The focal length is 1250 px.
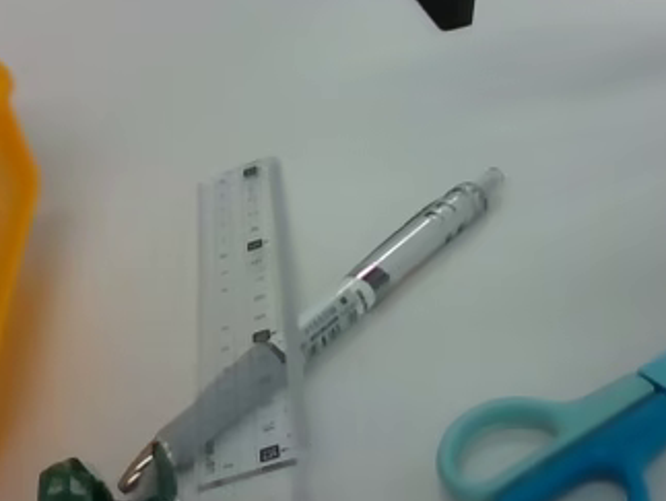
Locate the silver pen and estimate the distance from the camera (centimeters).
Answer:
[386,271], 36.1 centimeters

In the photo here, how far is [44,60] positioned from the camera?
21.38 inches

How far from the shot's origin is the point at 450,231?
0.37 meters

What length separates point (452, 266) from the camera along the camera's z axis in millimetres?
366

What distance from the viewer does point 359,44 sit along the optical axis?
484mm

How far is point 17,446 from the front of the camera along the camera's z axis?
35.0cm

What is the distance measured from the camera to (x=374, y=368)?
340mm

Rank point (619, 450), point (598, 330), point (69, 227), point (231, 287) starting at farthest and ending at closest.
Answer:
point (69, 227), point (231, 287), point (598, 330), point (619, 450)

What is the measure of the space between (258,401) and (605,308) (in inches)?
3.74

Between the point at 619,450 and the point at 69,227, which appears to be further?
the point at 69,227

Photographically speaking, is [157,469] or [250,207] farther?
[250,207]

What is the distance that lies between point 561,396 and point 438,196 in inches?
3.86

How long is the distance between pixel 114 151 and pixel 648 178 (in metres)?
0.20

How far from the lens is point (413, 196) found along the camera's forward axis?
1.306 ft

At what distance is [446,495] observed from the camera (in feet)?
0.98

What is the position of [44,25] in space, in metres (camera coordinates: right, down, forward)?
(-0.132, -0.103, 0.570)

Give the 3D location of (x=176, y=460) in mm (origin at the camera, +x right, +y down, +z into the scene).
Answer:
(-40, 54, 321)

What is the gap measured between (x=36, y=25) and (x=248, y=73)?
0.14m
